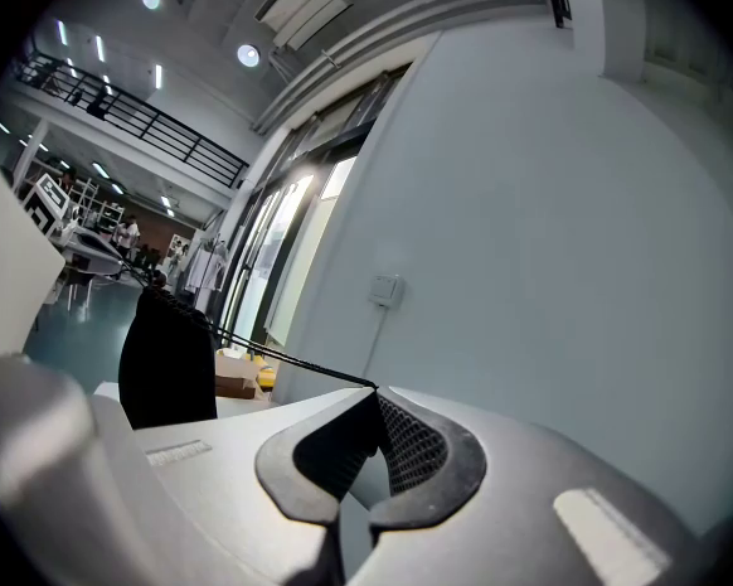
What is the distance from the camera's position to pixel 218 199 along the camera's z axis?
154.74 inches

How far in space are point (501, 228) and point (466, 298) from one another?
0.651 feet

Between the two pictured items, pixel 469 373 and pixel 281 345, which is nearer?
pixel 469 373

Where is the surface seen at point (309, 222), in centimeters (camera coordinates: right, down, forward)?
(-54.5, -66.7, 169.6)

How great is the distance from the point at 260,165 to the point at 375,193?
484.7 centimetres

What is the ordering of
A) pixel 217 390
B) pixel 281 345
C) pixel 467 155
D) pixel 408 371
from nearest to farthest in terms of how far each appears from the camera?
1. pixel 408 371
2. pixel 467 155
3. pixel 217 390
4. pixel 281 345

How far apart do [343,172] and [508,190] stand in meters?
1.664

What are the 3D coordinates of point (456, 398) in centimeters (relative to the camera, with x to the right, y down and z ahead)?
(19.4, 23.2, 35.5)

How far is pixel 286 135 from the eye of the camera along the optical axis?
152.77 inches

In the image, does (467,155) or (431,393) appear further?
(467,155)

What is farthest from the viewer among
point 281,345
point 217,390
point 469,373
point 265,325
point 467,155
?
point 265,325

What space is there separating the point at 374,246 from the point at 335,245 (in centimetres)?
18.3

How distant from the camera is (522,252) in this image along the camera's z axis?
351 mm

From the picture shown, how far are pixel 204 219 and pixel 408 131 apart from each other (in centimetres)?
572.2

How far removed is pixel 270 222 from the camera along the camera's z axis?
230.4 cm

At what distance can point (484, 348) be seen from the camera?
1.166ft

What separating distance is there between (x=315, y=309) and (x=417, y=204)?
50.9 centimetres

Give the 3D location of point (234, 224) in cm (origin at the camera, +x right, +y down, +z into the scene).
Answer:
(-301.7, -154.6, 371.6)

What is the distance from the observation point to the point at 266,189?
2942 millimetres

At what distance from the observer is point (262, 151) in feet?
12.032

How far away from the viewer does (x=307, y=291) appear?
72.5 centimetres

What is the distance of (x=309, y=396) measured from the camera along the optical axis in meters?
0.598
